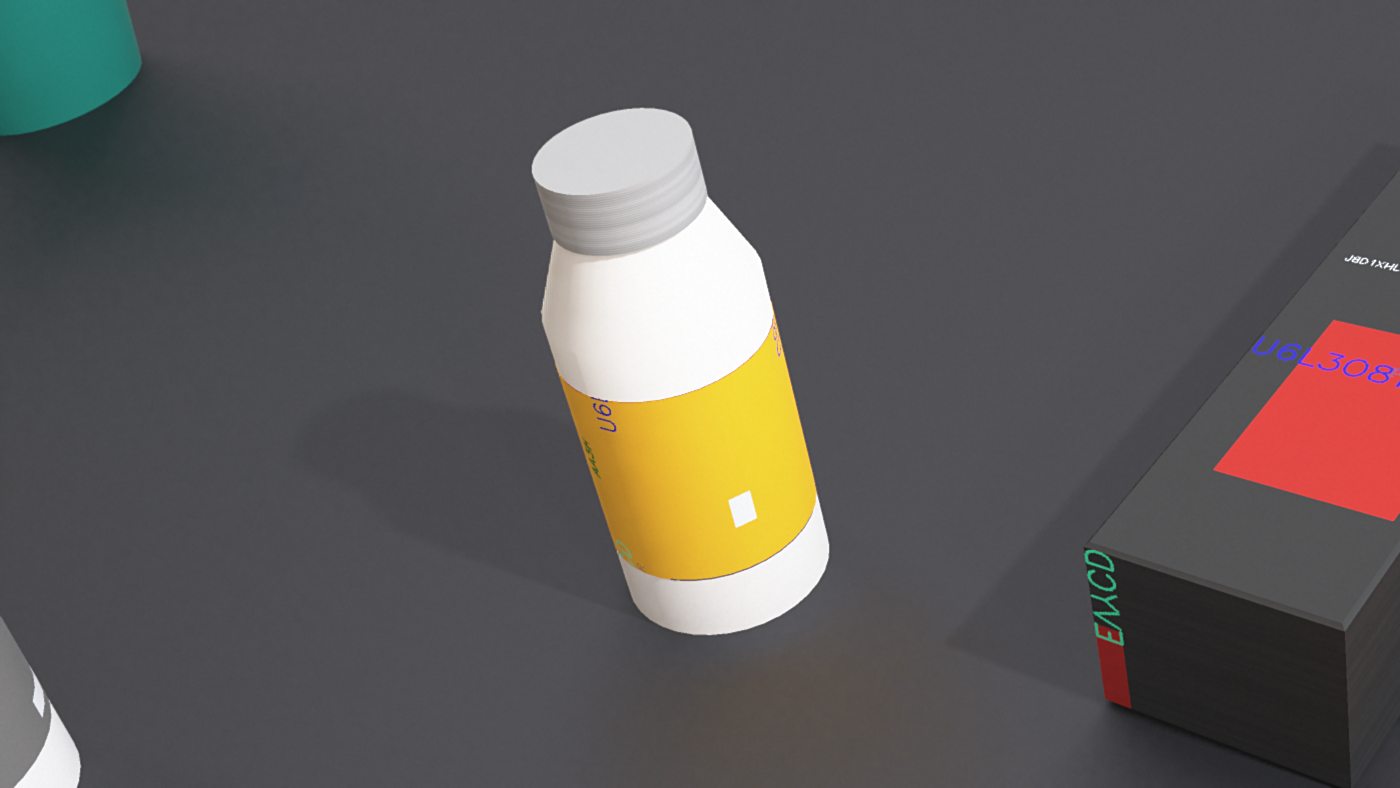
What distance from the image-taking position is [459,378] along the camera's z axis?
1.629ft

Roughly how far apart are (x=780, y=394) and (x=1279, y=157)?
7.16 inches

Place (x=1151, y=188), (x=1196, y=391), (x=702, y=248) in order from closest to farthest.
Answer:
(x=702, y=248) < (x=1196, y=391) < (x=1151, y=188)

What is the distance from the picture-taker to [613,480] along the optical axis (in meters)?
0.384

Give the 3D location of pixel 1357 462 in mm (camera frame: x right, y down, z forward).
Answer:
(114, 12, 341)

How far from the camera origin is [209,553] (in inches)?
18.14

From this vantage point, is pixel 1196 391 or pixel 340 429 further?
pixel 340 429

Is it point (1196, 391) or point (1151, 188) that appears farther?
point (1151, 188)

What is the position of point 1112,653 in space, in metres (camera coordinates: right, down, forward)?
(0.074, 0.046, 0.353)

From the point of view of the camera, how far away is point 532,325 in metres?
0.509

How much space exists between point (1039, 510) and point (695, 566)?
74 mm

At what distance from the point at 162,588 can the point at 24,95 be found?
279 mm

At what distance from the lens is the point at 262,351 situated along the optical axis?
52.8 centimetres

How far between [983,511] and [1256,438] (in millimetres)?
74

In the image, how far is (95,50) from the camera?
2.209 ft

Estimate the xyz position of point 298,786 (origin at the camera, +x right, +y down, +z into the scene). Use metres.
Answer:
(-0.080, 0.078, 0.392)

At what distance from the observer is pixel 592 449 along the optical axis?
0.383m

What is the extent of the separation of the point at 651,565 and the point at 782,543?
0.027 meters

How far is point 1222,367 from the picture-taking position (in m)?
0.433

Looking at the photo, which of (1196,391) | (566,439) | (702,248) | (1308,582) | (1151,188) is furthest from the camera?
(1151,188)

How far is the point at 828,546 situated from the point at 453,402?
0.392ft

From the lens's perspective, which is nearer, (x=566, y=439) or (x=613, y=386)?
(x=613, y=386)

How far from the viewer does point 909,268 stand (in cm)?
49.2
